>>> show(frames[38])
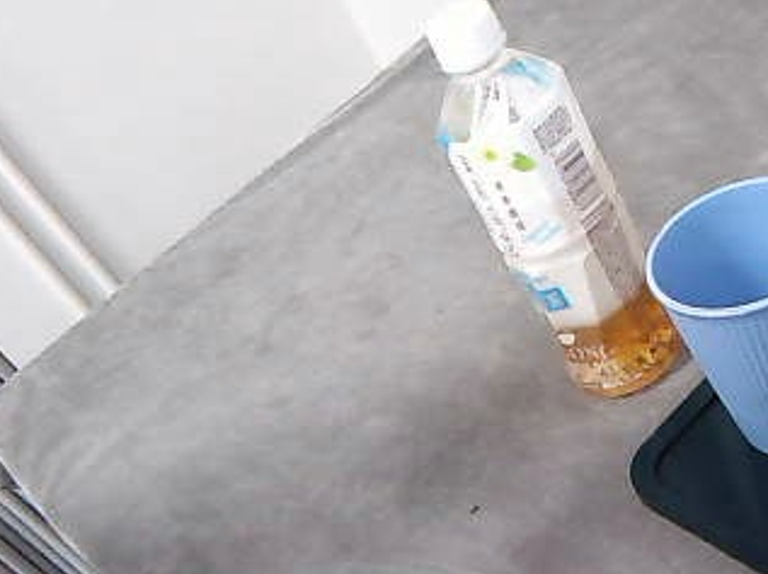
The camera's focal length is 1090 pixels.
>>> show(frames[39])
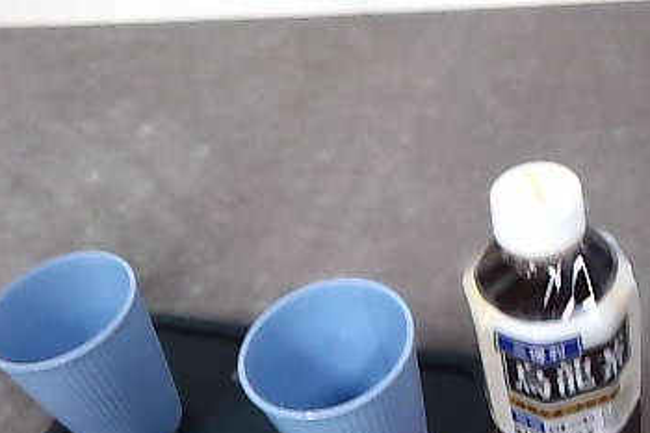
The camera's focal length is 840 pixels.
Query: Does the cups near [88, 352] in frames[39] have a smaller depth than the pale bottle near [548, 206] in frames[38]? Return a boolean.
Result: True
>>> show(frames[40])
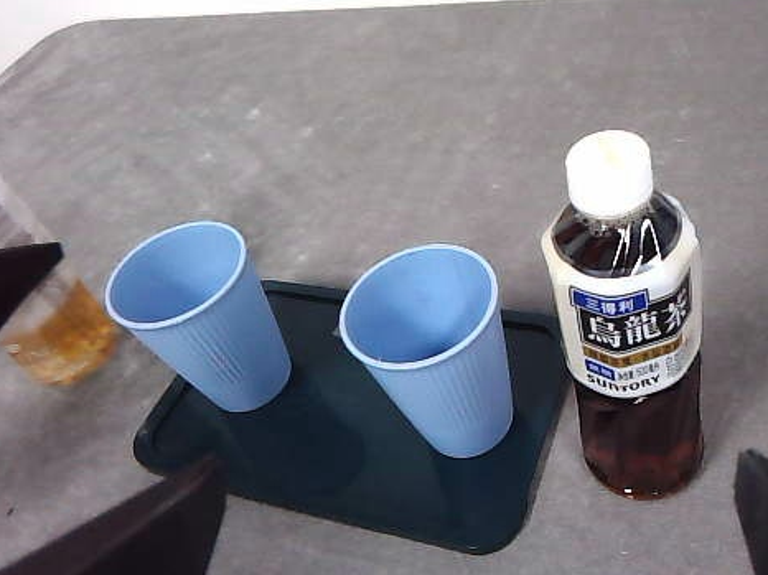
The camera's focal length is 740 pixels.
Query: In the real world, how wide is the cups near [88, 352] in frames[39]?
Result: 0.079 m.
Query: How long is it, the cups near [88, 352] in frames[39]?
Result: 0.121 m.
